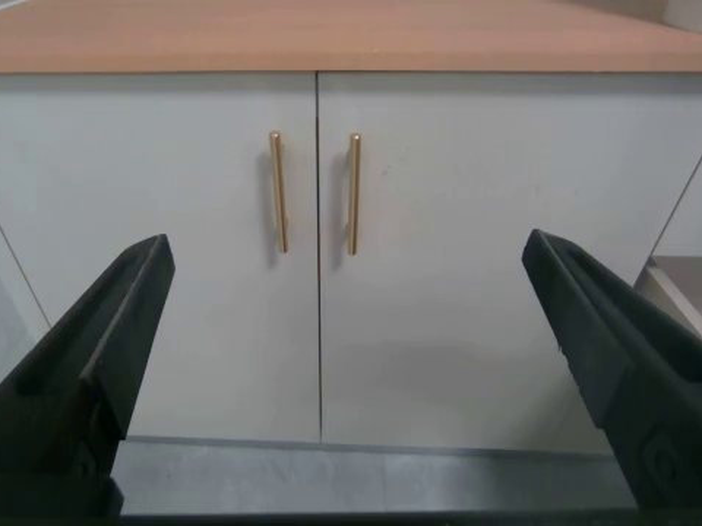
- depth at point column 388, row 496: 0.884 m
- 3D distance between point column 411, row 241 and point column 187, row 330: 0.342 m
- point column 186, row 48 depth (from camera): 0.438 m
